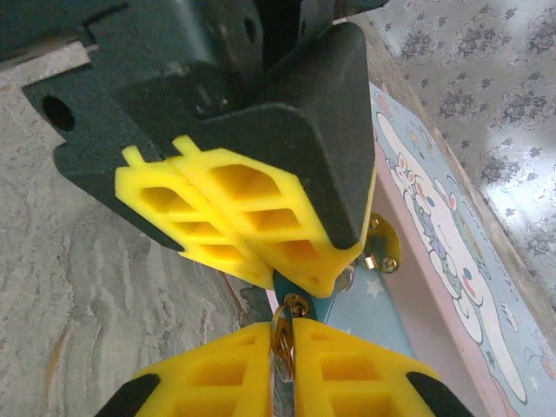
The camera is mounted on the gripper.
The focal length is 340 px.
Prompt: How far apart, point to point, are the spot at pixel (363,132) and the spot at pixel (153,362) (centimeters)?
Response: roughly 12.0 centimeters

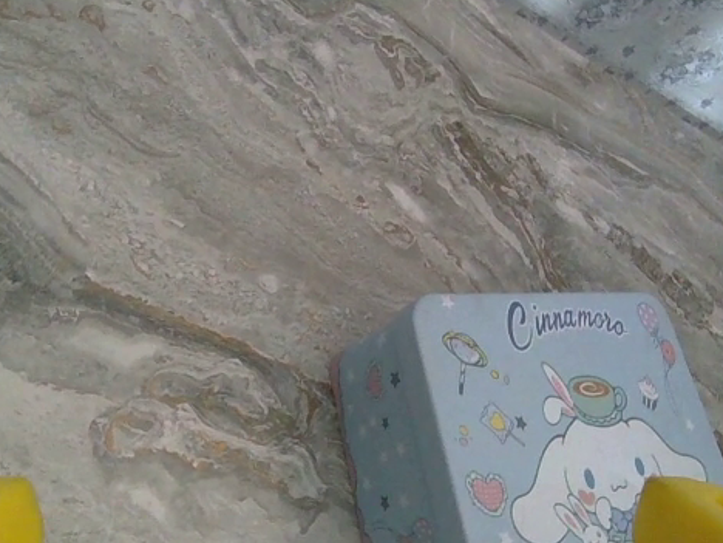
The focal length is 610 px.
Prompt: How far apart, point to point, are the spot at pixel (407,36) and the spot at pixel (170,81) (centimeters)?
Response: roughly 19.5 centimeters

